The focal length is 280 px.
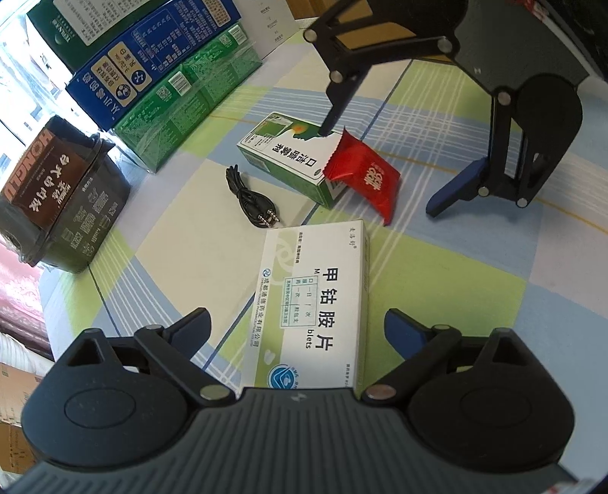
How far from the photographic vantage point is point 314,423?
5.0 centimetres

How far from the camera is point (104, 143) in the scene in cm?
29.4

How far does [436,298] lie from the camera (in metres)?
0.16

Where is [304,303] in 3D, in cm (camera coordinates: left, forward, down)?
(-0.4, 16.7, 3.6)

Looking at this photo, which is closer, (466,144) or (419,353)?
(419,353)

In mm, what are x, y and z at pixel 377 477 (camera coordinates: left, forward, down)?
(-14, 35, 41)

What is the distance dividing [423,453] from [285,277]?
0.482 feet

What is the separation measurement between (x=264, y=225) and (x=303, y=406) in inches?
7.48

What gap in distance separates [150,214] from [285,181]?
0.18 m

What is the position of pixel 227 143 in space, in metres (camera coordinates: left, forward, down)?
(0.087, 0.322, -0.120)

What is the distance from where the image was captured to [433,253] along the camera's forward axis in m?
0.18

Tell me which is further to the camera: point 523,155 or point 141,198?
point 141,198

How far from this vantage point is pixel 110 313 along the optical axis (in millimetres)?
255

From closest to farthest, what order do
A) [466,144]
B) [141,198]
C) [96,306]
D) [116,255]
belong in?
[466,144] < [96,306] < [116,255] < [141,198]

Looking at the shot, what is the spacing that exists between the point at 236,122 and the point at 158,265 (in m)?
0.21

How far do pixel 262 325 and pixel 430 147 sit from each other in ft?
0.65

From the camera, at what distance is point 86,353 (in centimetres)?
6.9

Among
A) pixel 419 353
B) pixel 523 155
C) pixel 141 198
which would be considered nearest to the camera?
pixel 419 353

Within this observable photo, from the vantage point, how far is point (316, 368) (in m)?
0.14

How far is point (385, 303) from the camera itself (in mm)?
173

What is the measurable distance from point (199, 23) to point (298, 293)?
15.46 inches

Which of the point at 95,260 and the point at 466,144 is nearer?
the point at 466,144

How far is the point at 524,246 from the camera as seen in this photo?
0.15m
